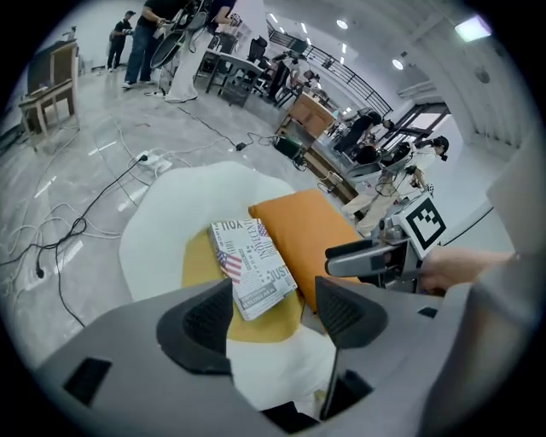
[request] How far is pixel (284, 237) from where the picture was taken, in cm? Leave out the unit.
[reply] 40
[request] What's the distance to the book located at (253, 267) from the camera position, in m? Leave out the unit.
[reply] 0.29
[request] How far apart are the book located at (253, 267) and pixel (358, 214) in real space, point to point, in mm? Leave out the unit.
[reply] 1970
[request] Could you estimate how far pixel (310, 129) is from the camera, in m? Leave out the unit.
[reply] 1.55
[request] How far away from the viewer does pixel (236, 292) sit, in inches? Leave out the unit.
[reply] 9
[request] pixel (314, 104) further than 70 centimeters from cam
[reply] yes
